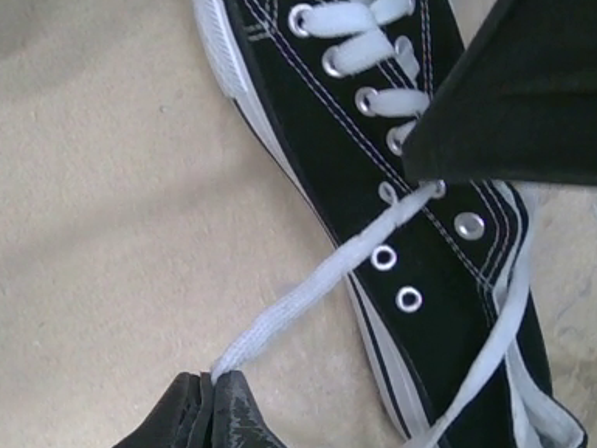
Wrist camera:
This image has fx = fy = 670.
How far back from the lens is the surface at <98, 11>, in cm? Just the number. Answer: 23.1
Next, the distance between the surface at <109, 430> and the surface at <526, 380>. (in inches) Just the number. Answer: 5.8
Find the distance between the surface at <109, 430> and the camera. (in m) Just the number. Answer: 0.227
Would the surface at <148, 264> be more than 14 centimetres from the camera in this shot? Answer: yes
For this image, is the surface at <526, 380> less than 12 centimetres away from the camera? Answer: no
